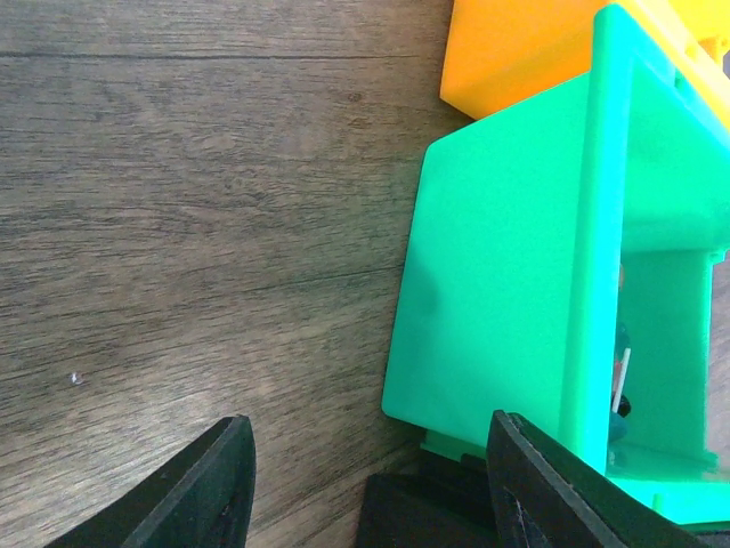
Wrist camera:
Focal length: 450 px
Tell me whether the jaws would still fall short of the green plastic bin @ x=601, y=174 once pushed 4 cm along their axis. Answer yes or no.
Answer: No
Is the green plastic bin @ x=601, y=174 on the gripper's line, within 4.1 cm? Answer yes or no.
Answer: No
The orange bin @ x=513, y=50, left of the hand or right of it? Tell me briefly.
Answer: The orange bin @ x=513, y=50? right.
would 5.3 cm of forward travel leave the gripper short of the orange bin @ x=513, y=50
Answer yes or no.
Answer: Yes
